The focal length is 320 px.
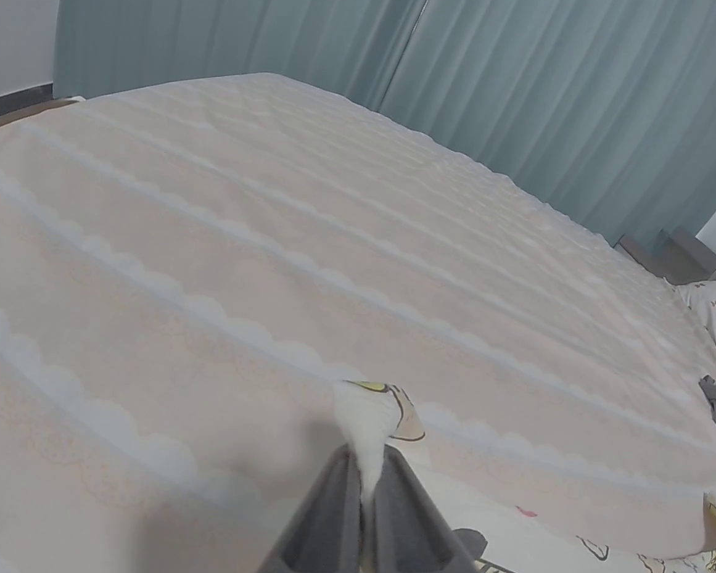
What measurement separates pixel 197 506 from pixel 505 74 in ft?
4.249

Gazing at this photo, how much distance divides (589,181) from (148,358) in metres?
1.493

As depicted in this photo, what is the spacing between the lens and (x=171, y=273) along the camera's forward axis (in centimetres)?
17.4

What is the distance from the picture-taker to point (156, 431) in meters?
0.111

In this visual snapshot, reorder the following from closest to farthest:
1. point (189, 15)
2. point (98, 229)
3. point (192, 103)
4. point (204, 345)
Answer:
1. point (204, 345)
2. point (98, 229)
3. point (192, 103)
4. point (189, 15)

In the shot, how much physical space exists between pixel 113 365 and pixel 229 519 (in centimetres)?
8.4

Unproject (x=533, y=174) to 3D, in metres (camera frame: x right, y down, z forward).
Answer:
(0.686, -0.438, 1.114)

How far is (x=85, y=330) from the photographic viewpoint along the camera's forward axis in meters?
0.126

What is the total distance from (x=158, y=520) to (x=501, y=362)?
0.755 feet

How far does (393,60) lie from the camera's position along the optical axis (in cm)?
95.5

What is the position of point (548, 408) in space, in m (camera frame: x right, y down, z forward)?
(0.142, 0.091, 0.208)

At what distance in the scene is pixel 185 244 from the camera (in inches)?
7.70

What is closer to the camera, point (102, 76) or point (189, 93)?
point (189, 93)

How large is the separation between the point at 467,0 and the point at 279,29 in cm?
66.1

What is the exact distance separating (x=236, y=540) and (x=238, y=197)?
0.245m

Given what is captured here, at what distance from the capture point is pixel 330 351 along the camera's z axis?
0.584 feet

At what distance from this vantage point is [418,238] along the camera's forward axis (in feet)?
1.086

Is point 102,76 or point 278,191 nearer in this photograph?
point 278,191

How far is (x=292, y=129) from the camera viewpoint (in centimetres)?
45.2

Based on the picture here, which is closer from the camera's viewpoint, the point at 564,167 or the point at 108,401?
the point at 108,401

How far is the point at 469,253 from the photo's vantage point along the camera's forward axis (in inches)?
13.95

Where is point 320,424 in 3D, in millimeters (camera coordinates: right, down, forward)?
(-18, 65, 144)

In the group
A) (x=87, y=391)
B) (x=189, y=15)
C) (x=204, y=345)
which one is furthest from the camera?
(x=189, y=15)
